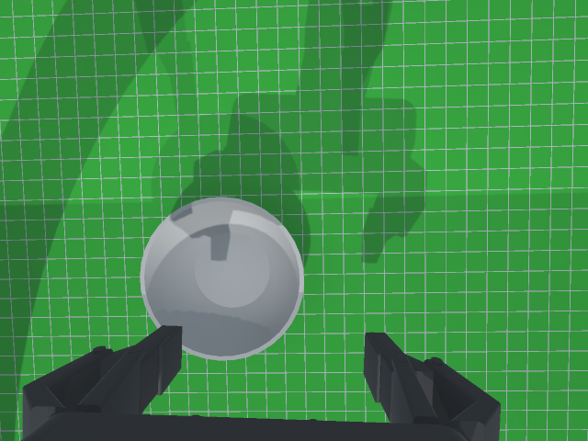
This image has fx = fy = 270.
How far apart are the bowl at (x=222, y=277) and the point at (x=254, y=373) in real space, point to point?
8.2 cm
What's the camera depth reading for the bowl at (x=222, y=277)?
20.9 cm
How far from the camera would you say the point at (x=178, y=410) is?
21.8 cm
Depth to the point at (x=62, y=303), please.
21.7 cm
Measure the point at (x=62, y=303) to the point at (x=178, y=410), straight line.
12.8 cm
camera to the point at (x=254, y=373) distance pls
21.6 cm
